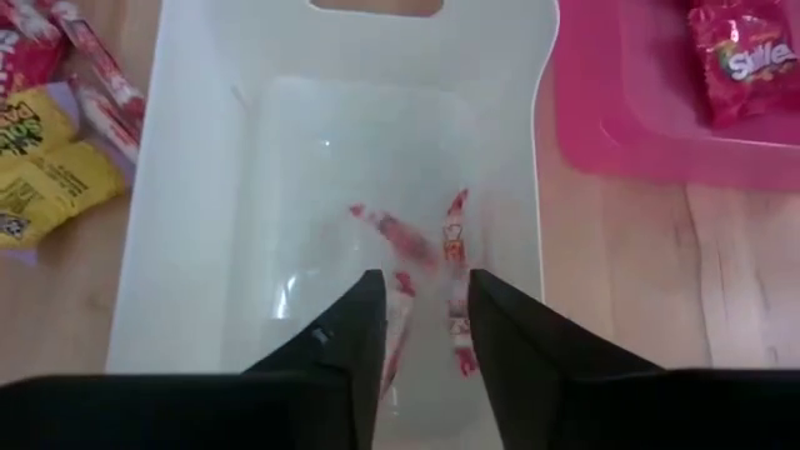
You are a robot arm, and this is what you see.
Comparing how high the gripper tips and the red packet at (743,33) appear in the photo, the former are lower.
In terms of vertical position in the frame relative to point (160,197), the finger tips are further down.
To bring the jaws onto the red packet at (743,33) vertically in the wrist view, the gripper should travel 3.1 inches up.
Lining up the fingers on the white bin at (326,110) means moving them 1.9 inches to the left and 1.4 inches up.
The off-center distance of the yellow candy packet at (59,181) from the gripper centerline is 6.0 inches to the left.
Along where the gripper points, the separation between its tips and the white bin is 4.8 inches.
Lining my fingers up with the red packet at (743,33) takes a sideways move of 7.7 inches to the right.
